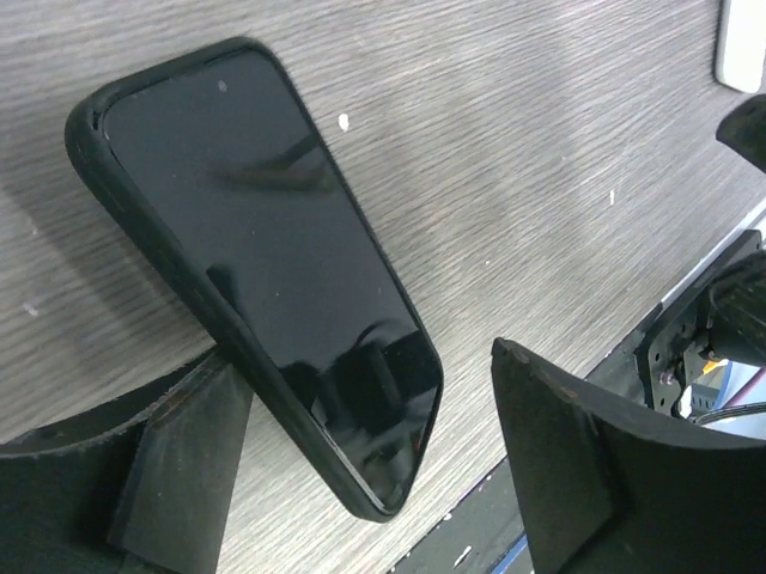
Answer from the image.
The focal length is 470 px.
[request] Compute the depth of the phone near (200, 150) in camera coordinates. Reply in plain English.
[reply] The phone near (200, 150) appears at a camera distance of 11.9 cm.
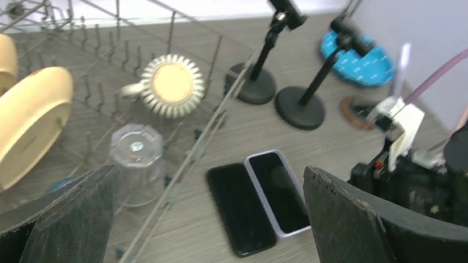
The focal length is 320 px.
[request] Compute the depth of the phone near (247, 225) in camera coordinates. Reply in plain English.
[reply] The phone near (247, 225) appears at a camera distance of 48.9 cm.
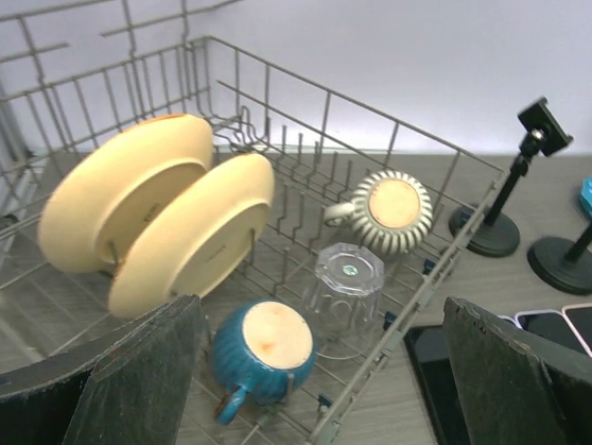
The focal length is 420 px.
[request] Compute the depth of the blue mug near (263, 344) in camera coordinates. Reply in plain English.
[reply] The blue mug near (263, 344) appears at a camera distance of 32.4 cm.
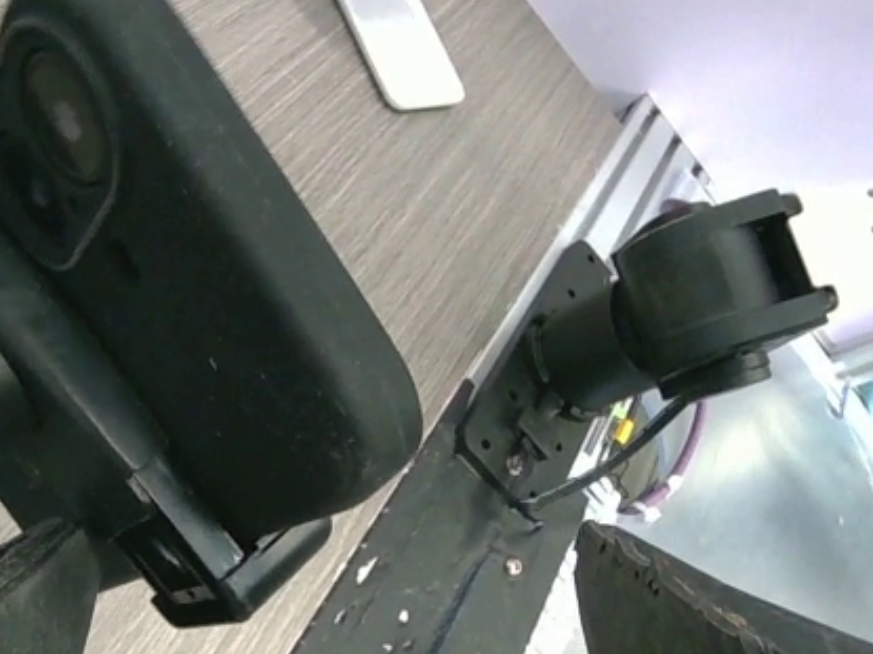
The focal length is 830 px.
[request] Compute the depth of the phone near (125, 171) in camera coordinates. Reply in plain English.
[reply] The phone near (125, 171) appears at a camera distance of 10.5 cm.
